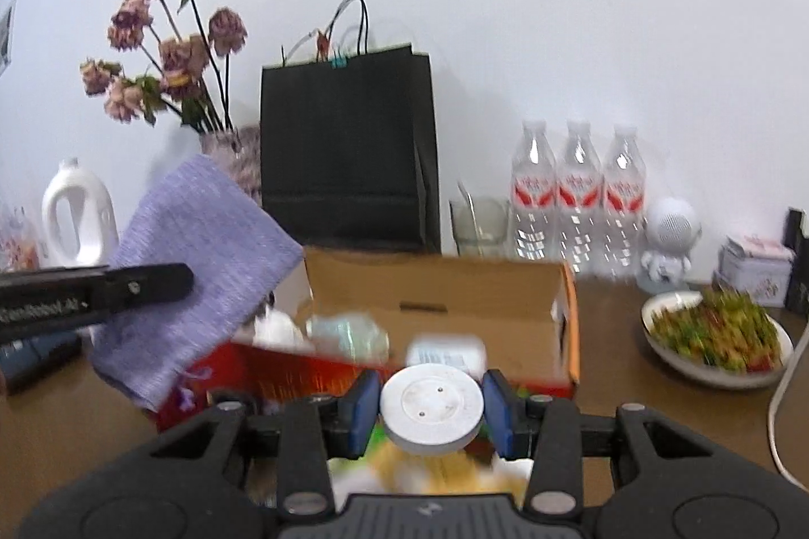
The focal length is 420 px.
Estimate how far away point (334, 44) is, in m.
0.604
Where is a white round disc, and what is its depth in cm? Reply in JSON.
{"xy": [430, 395], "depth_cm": 11.8}
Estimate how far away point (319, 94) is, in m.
0.541
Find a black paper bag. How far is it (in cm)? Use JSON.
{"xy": [345, 154], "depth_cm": 55.3}
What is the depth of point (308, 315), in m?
0.505
